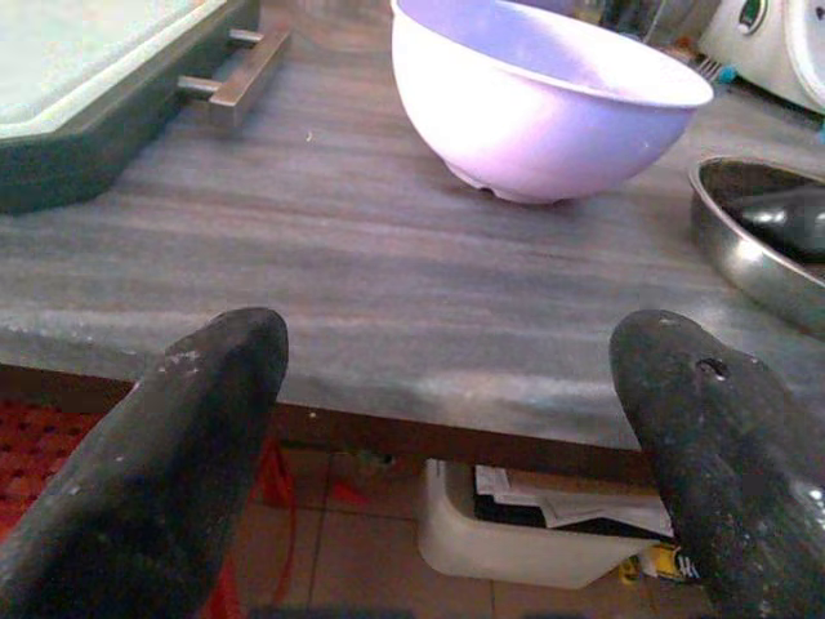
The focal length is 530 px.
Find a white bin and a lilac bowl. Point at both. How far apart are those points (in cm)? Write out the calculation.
White bin: at (516, 529), depth ≈ 64.0 cm
Lilac bowl: at (542, 105), depth ≈ 18.0 cm
Offset in the image plane ≈ 34.6 cm
Depth offset = 64.0 - 18.0 = 46.0 cm
Total distance = sqrt(offset in the image plane^2 + depth offset^2) = sqrt(34.6^2 + 46.0^2) = 57.6 cm
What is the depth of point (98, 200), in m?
0.175
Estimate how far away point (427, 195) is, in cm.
22.3
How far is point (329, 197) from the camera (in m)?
0.206
